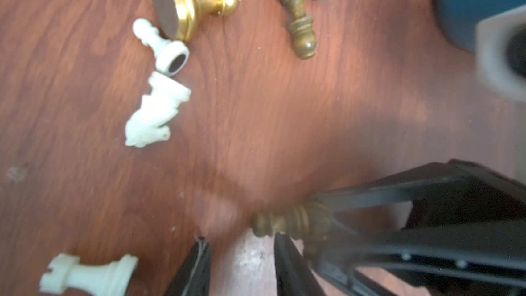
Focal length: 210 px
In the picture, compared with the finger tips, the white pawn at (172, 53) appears higher.
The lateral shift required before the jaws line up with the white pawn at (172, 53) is 3 centimeters left.
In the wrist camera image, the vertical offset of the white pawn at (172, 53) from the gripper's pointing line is 7 centimeters up.
